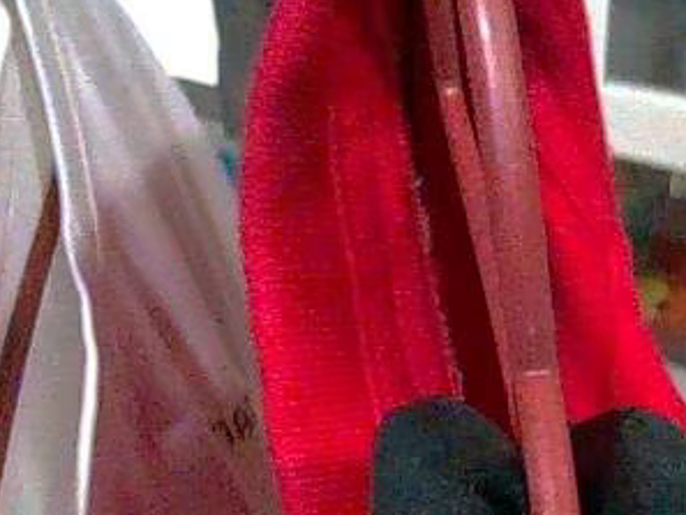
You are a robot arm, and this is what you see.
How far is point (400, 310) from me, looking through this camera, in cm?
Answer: I'd estimate 13.1 cm.
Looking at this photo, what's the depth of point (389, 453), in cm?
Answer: That's 8.7 cm.
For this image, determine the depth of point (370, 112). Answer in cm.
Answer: It's roughly 13.1 cm from the lens.
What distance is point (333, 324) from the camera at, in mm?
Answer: Point (333, 324) sits about 127 mm away.
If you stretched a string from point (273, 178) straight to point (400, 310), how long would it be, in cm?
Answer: ~2.5 cm
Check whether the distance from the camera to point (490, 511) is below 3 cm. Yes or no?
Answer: no
